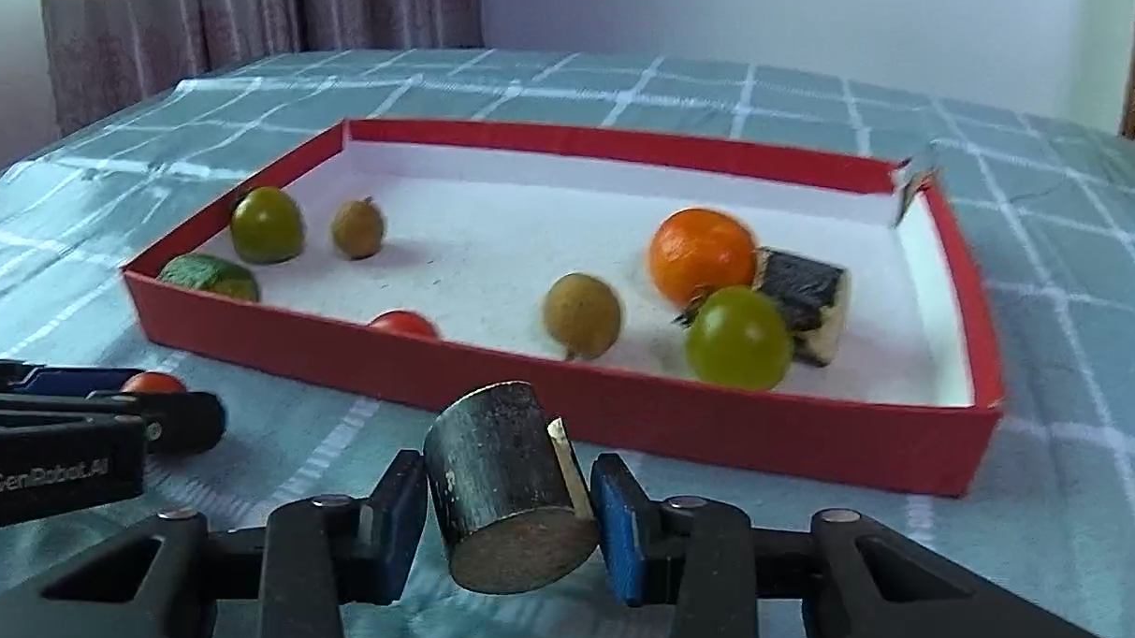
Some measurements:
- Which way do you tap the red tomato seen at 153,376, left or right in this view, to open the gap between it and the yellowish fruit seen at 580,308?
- left
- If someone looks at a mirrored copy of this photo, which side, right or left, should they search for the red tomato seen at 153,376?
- right
